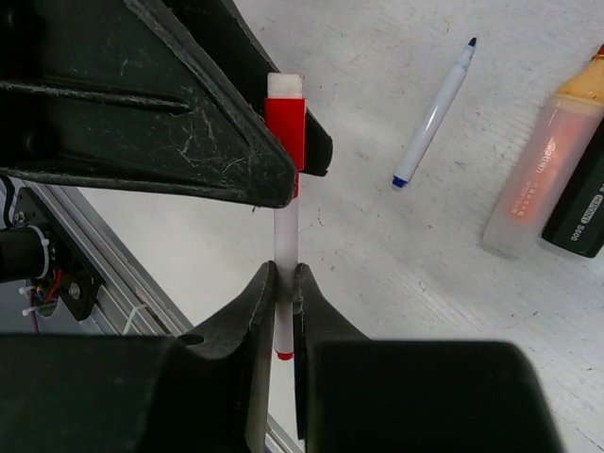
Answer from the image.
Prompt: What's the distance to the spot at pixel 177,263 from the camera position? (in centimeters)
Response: 34.0 centimeters

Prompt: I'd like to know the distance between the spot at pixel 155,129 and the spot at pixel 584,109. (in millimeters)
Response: 182 millimeters

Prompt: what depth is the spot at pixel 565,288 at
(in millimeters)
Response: 186 millimeters

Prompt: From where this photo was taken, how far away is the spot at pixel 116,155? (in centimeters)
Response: 10.6 centimeters

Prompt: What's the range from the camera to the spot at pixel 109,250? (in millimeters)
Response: 400 millimeters

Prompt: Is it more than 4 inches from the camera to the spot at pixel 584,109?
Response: Yep

